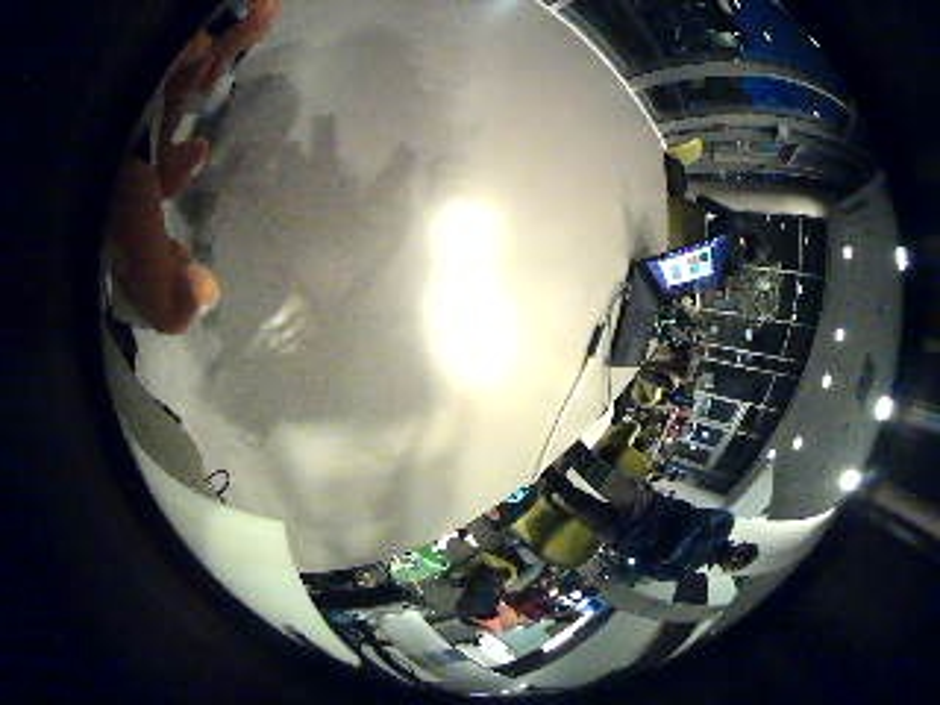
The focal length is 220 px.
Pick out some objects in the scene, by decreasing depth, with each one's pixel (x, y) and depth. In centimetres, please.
yellow-green chair: [618, 445], 191.3 cm
black cable: [603, 324], 39.3 cm

